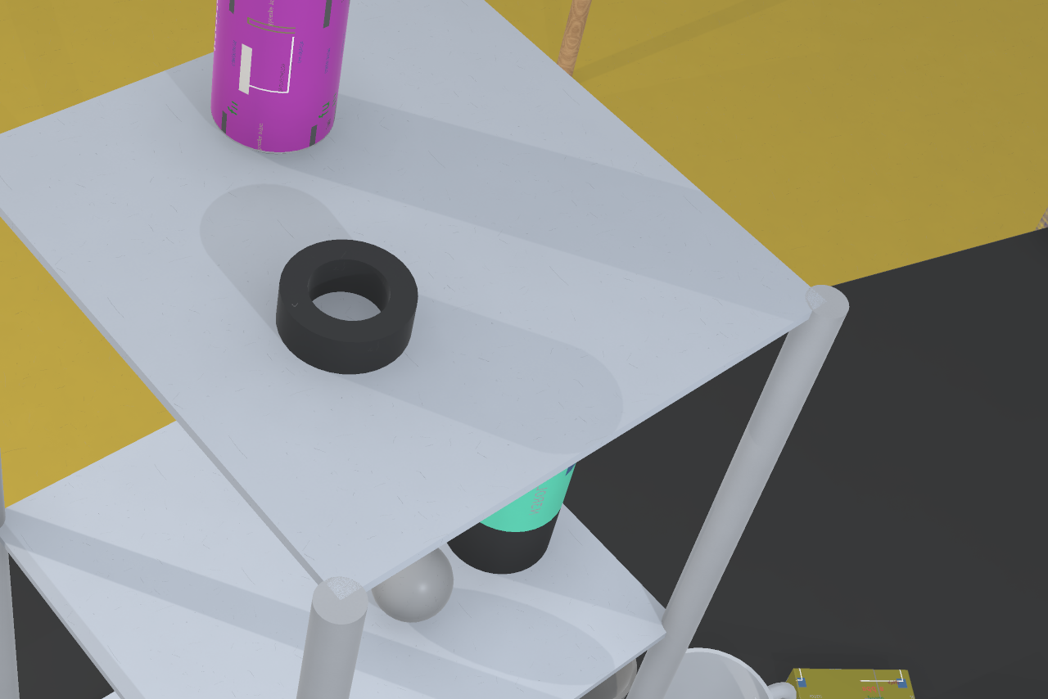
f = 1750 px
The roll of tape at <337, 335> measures 5 cm across.
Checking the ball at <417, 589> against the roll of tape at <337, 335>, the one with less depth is the roll of tape.
